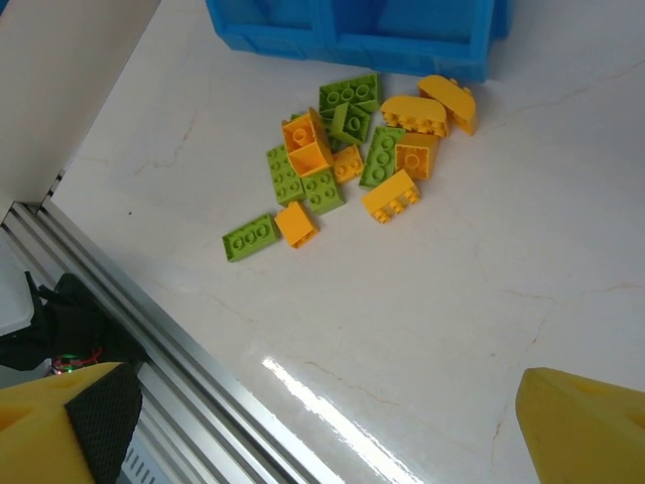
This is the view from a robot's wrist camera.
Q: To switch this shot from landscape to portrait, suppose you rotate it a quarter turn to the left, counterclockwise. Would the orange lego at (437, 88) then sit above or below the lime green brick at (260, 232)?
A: above
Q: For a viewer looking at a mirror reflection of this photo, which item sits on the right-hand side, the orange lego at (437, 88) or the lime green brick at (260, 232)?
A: the lime green brick
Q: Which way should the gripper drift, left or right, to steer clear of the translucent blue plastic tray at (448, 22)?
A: left
